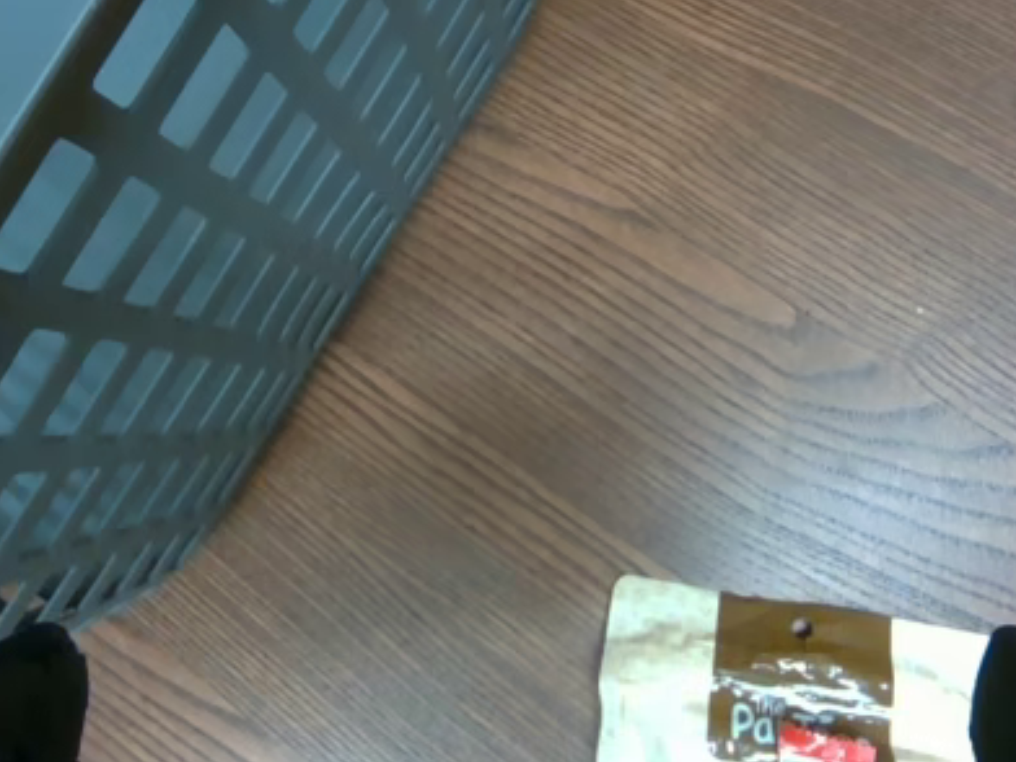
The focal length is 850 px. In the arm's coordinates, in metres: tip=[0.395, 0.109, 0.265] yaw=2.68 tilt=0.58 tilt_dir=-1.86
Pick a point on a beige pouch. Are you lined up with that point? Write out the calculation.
Beige pouch: at (727, 662)
Going straight down, the gripper lands at: (585, 524)
Offset right in the image ≈ 0.058 m
Offset up in the image ≈ -0.053 m
Image right, in the arm's axes = (cos(yaw), sin(yaw)) = (cos(2.68), sin(2.68)) = (-0.895, 0.445)
Image up, in the arm's axes = (-sin(yaw), cos(yaw)) = (-0.445, -0.895)
Move = offset right × image right + offset up × image up = 0.058 × (-0.895, 0.445) + (-0.053) × (-0.445, -0.895) = (-0.028, 0.073) m
New position = tip + move = (0.395, 0.109) + (-0.028, 0.073) = (0.367, 0.182) m
Distance to move = √((-0.028)² + 0.073²) = 0.078 m
Lined up (within 0.02 m)? 0.078 ≥ 0.02, so no
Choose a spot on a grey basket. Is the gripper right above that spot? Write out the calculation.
Grey basket: at (133, 128)
Going straight down, the gripper lands at: (585, 524)
Offset right in the image ≈ -0.079 m
Offset up in the image ≈ 0.087 m
Image right, in the arm's axes = (cos(yaw), sin(yaw)) = (cos(2.68), sin(2.68)) = (-0.895, 0.445)
Image up, in the arm's axes = (-sin(yaw), cos(yaw)) = (-0.445, -0.895)
Move = offset right × image right + offset up × image up = -0.079 × (-0.895, 0.445) + 0.087 × (-0.445, -0.895) = (0.032, -0.113) m
New position = tip + move = (0.395, 0.109) + (0.032, -0.113) = (0.427, -0.004) m
Distance to move = √(0.032² + (-0.113)²) = 0.117 m
Lined up (within 0.02 m)? 0.117 ≥ 0.02, so no
